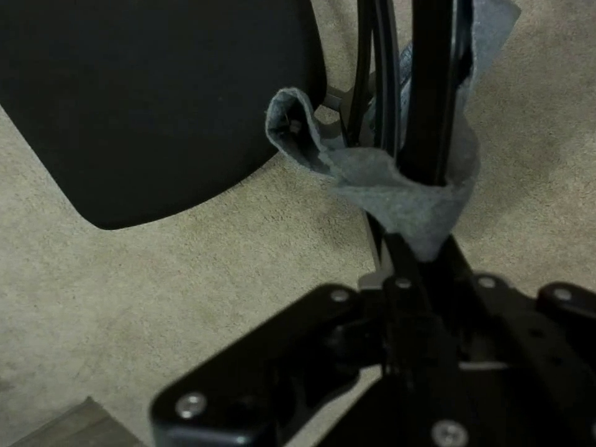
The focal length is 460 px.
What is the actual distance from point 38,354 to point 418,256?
1.749m

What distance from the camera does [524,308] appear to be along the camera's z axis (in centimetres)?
11.3

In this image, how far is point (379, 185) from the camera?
174 millimetres

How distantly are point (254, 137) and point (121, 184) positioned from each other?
20.7cm

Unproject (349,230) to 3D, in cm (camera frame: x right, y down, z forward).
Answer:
(13.2, 1.7, 115.7)

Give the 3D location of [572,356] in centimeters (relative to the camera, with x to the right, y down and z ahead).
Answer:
(5.5, 2.6, 8.6)

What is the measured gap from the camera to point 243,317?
1367mm

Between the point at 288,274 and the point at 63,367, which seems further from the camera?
the point at 63,367

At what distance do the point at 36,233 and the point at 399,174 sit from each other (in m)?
1.448

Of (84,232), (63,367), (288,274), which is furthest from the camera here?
(63,367)

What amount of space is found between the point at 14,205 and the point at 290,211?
2.594 feet

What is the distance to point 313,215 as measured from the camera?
3.816ft

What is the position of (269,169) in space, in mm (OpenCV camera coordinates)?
(-68, -133, 1135)

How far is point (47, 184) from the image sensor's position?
1301 millimetres

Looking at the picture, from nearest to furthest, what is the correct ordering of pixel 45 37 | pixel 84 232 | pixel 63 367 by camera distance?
pixel 45 37
pixel 84 232
pixel 63 367

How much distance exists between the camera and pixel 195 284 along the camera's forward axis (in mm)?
1350

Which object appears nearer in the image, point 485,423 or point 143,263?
point 485,423

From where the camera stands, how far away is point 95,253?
1.373 metres

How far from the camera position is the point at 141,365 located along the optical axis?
5.048 feet

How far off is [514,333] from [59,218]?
1.441 metres

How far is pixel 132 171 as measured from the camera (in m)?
0.650

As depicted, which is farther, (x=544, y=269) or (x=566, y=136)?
(x=544, y=269)

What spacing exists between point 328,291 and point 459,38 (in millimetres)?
88
